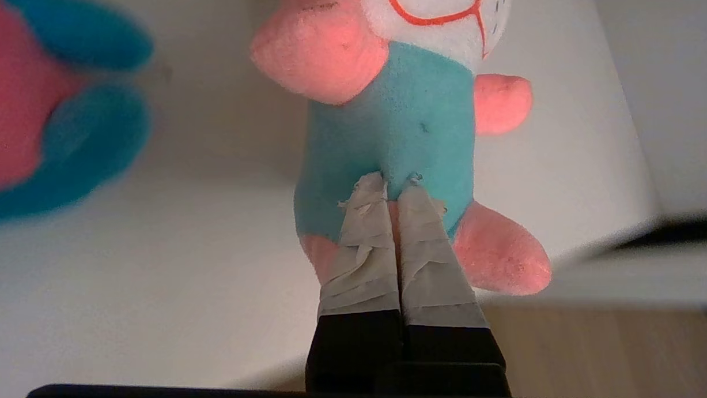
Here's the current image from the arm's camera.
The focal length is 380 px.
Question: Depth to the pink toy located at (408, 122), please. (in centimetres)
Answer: About 15 centimetres

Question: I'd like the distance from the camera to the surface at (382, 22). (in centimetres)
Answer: About 14 centimetres

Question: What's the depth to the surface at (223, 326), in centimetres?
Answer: About 19 centimetres

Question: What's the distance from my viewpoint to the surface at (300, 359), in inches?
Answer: About 8 inches

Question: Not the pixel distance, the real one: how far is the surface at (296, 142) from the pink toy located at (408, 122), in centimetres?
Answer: About 11 centimetres

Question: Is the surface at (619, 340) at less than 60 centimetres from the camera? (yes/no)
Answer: No

